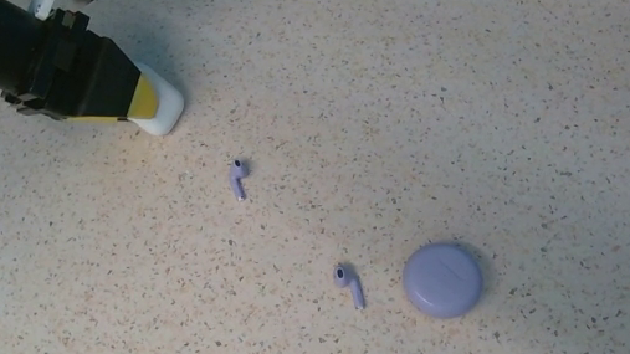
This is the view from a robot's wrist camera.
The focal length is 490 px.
What's the round lavender disc located at (444,280)'s width (mm)? Reply in plain English.
Around 48 millimeters across.
closer one? the round lavender disc located at (444,280) / the speckled tabletop located at (501,56)
Reply in plain English.
It's the round lavender disc.
